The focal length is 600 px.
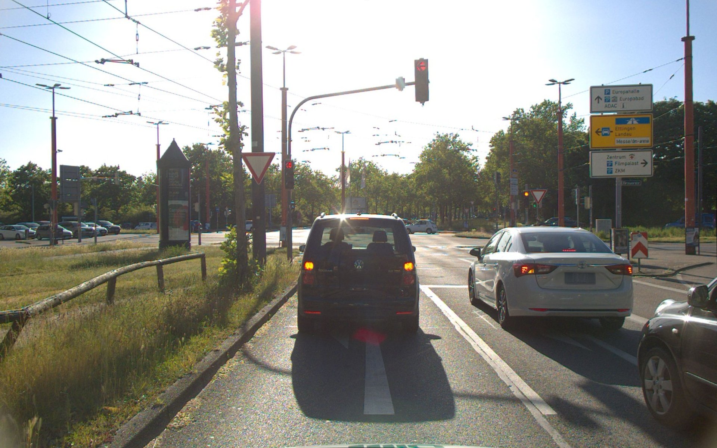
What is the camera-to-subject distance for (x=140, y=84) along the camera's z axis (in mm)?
21612

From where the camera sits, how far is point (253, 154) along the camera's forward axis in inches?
569

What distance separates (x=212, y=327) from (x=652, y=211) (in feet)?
236

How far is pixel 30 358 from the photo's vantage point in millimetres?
4609

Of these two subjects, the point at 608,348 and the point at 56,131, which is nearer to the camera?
the point at 608,348

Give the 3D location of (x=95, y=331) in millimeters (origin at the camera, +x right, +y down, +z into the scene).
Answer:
(-2455, 966, 5508)

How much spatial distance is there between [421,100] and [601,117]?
9069 mm

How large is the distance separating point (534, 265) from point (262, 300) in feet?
15.3

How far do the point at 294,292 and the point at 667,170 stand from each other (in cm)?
6159

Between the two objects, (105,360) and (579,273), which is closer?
(105,360)

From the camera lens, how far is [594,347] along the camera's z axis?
750cm

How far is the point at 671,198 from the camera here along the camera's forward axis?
66.4m

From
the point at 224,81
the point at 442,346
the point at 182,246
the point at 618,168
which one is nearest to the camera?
the point at 442,346

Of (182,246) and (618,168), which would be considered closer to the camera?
(618,168)

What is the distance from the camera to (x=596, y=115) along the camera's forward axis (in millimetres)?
22446

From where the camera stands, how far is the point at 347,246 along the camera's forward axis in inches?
387

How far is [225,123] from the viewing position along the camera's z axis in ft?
40.2

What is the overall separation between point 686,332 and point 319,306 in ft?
14.8

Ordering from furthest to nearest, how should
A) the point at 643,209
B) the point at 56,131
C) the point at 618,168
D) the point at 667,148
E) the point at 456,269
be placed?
the point at 643,209
the point at 667,148
the point at 56,131
the point at 618,168
the point at 456,269

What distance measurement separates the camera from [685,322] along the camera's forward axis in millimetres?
4547

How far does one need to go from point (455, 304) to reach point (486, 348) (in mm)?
4066

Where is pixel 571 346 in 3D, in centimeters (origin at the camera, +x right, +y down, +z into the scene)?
(261, 152, 760)

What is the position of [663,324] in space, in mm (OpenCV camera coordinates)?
(2403, 798, 4848)
